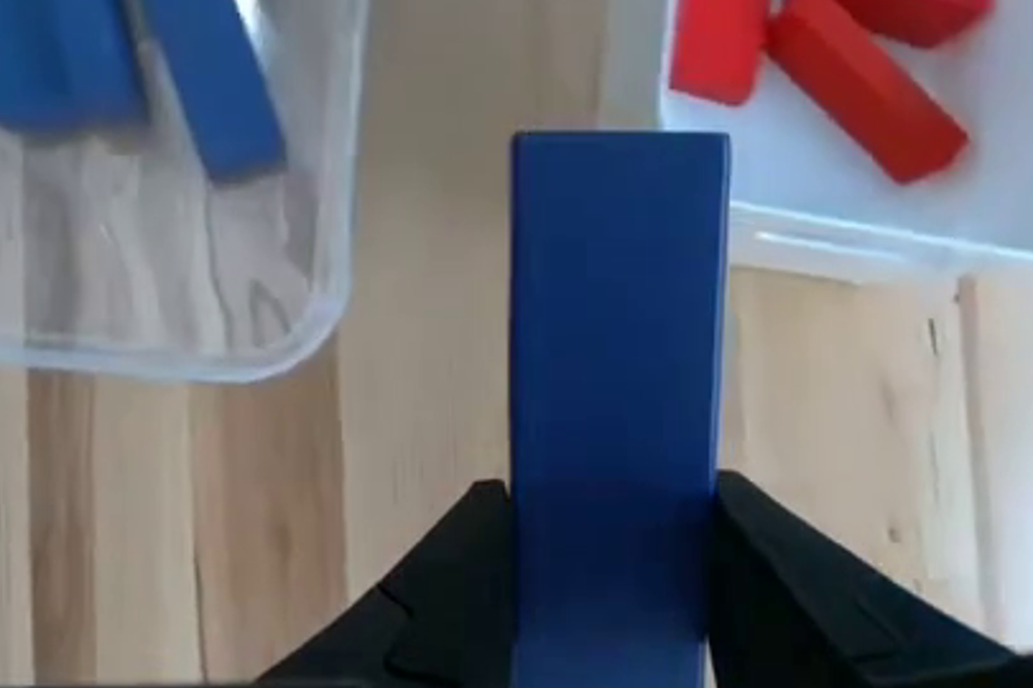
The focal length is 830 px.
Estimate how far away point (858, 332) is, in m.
0.294
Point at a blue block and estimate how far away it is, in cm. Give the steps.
Pixel: (615, 192)
Opposite edges: (511, 438), (715, 442)
Span in the image = √((715 − 511)² + (442 − 438)²) = 204 px
Physical span ≈ 2.4 cm
Distance = focal length × physical span / span in the image = 830 × 2.4 / 204 = 9.8 cm
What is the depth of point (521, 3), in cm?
27.4
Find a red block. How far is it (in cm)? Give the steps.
Pixel: (825, 49)
Opposite edges: (783, 7), (942, 169)
Span in the image = √((942 − 783)² + (169 − 7)²) = 227 px
Physical span ≈ 7.6 cm
Distance = focal length × physical span / span in the image = 830 × 7.6 / 227 = 27.8 cm
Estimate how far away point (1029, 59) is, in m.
0.262
